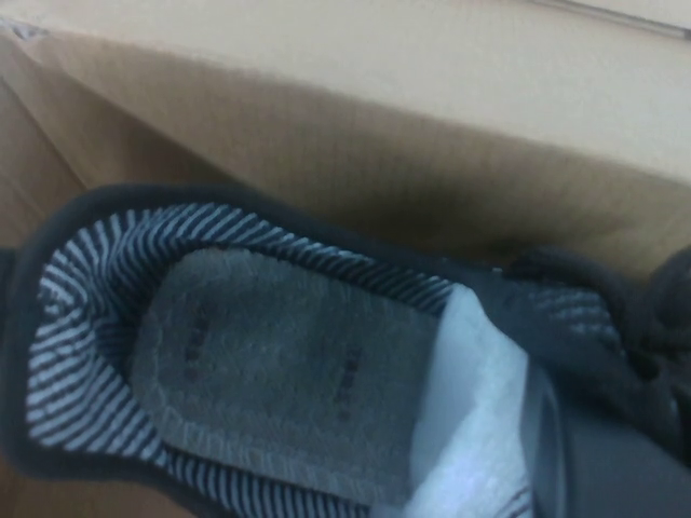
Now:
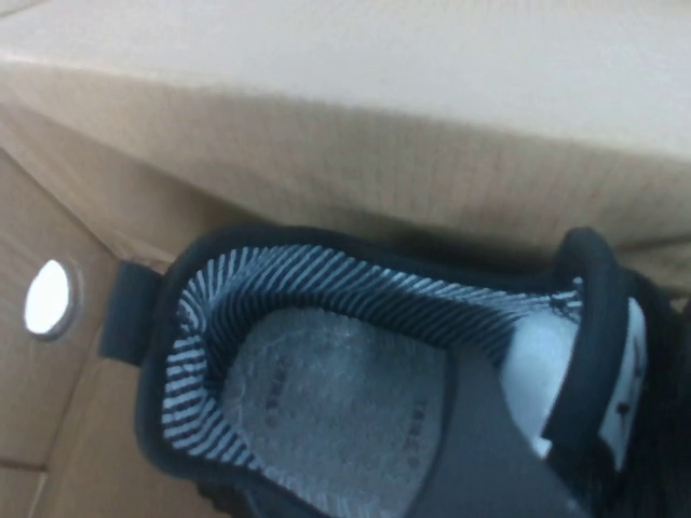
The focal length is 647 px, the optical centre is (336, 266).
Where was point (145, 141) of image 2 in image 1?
[170, 114]
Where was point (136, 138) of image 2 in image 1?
[162, 110]
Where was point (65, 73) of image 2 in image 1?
[110, 46]
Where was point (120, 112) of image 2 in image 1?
[153, 85]
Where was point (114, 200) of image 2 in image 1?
[123, 166]
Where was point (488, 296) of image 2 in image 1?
moved
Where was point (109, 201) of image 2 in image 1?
[117, 166]
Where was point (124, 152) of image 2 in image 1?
[147, 122]
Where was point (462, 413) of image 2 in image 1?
on the gripper
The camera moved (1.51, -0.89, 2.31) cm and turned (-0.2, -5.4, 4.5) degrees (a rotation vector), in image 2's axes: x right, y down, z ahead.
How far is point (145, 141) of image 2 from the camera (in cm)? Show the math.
In image 1: (170, 114)
Lens distortion: small
With the camera's turn undone = (170, 114) rotated by (0.2, 5.4, -4.5) degrees = (222, 126)
Parallax in x = 222 − 145 = 77 px
Pixels from centre = 222 − 336 = -114 px
Depth = (focal length × move right − pixels from centre × move ahead) / parallax = (647 × 1.51 − (-114) × 2.31) / 77 = (976.97 − (-263.34)) / 77 = 1240.31 / 77 = 16.1 cm
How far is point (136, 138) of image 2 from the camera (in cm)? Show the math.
In image 1: (162, 110)
Lens distortion: small
With the camera's turn undone = (162, 110) rotated by (0.2, 5.4, -4.5) degrees = (214, 122)
Parallax in x = 214 − 136 = 78 px
Pixels from centre = 214 − 336 = -122 px
Depth = (focal length × move right − pixels from centre × move ahead) / parallax = (647 × 1.51 − (-122) × 2.31) / 78 = (976.97 − (-281.82)) / 78 = 1258.79 / 78 = 16.1 cm
